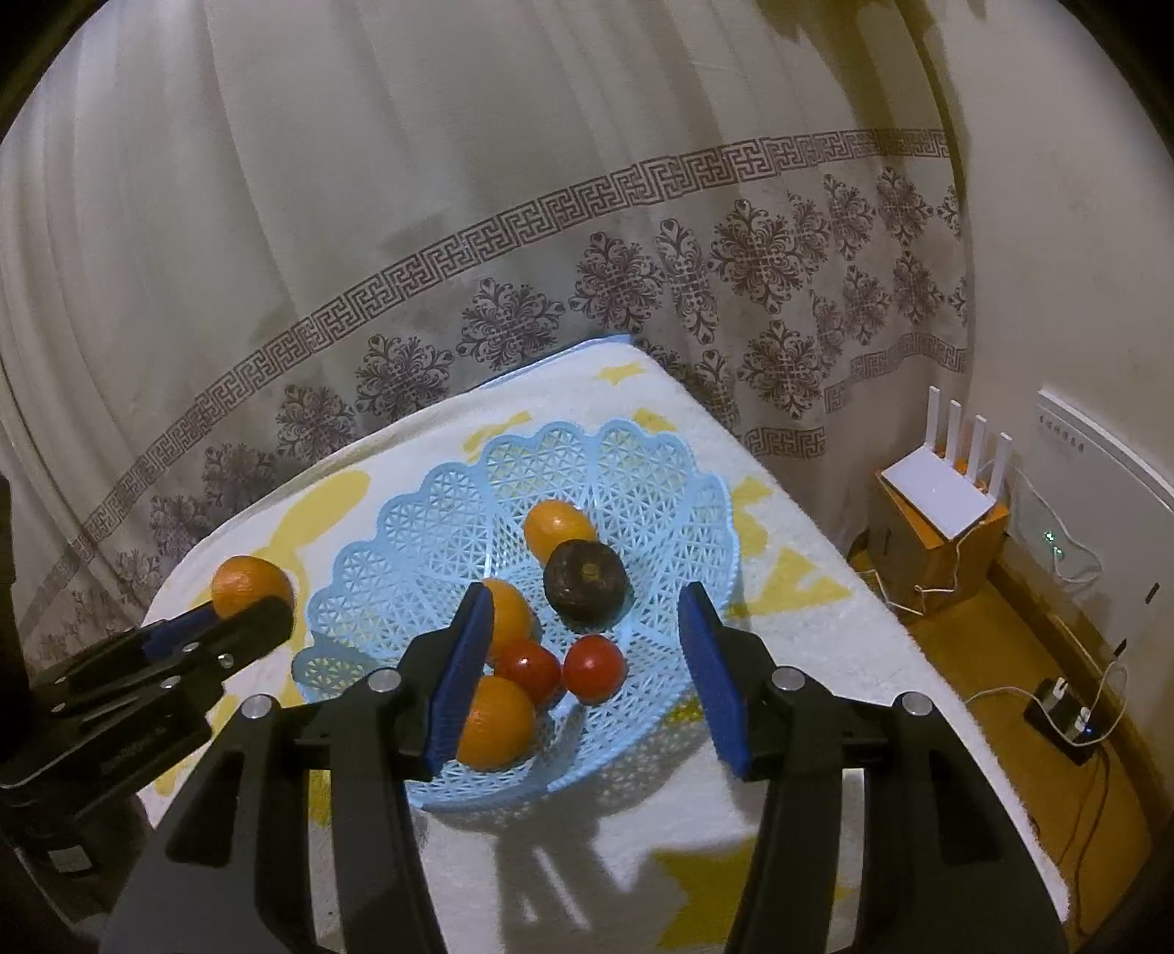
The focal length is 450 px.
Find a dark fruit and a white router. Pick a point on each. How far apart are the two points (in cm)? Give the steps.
Dark fruit: at (585, 577), depth ≈ 20.3 cm
White router: at (947, 498), depth ≈ 65.2 cm
Difference in the image plane ≈ 69.3 cm
Depth difference = 65.2 - 20.3 = 44.9 cm
Total distance = sqrt(difference in the image plane^2 + depth difference^2) = sqrt(69.3^2 + 44.9^2) = 82.6 cm
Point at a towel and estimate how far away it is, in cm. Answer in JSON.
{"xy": [633, 859], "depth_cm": 11.7}
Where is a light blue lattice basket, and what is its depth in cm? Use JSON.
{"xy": [666, 518], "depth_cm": 21.6}
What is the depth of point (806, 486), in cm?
65.5
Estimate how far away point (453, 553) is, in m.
0.269
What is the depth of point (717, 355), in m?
0.506
